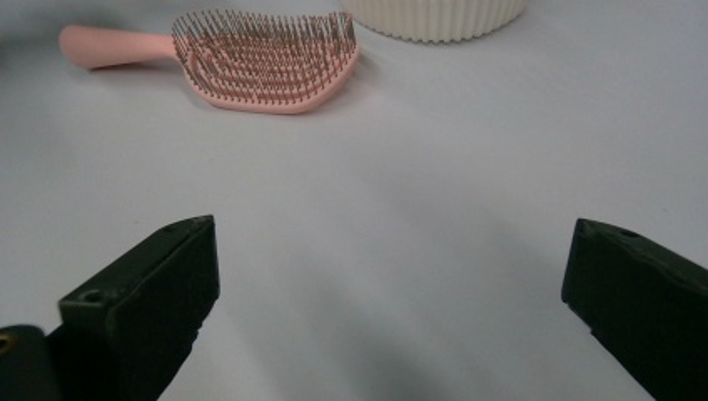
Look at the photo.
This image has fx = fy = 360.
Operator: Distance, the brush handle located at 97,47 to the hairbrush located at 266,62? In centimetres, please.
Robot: About 12.9 centimetres.
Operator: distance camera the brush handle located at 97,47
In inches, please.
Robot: Depth: 10.0 inches.
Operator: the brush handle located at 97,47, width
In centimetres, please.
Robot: Maybe 2.3 centimetres.
